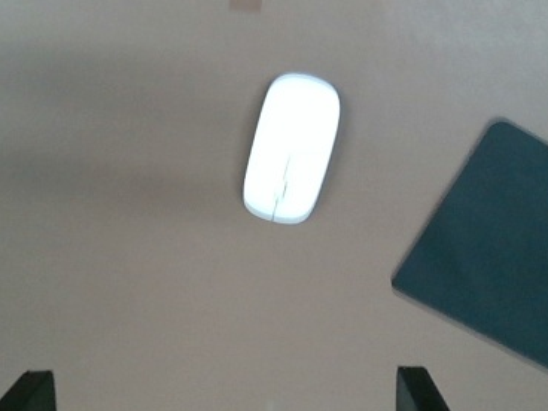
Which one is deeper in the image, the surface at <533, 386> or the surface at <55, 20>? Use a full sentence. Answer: Between the surface at <55, 20> and the surface at <533, 386>, the object deeper in the scene is the surface at <533, 386>.
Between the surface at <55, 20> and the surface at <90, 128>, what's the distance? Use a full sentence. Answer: In the real scene, the surface at <55, 20> and the surface at <90, 128> are separated by 8.6 cm, point to point.
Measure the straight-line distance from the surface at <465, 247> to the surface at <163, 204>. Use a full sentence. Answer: The 3D distance between the surface at <465, 247> and the surface at <163, 204> comes to 24.6 cm.
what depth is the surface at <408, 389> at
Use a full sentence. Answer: Looking through the camera, the surface at <408, 389> is about 13.9 cm away.
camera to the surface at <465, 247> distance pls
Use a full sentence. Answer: Along the camera's viewing axis, the surface at <465, 247> is 47.0 cm out.
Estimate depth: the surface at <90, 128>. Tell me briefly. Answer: The surface at <90, 128> sits 44.8 cm from the camera.
